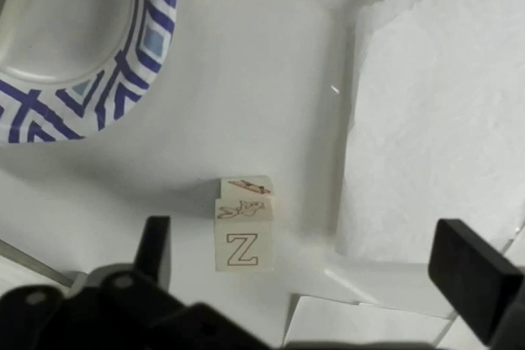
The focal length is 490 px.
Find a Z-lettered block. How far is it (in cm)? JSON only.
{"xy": [244, 214], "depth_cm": 27.4}
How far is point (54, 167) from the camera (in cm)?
29.8
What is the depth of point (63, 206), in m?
0.31
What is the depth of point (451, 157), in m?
0.28
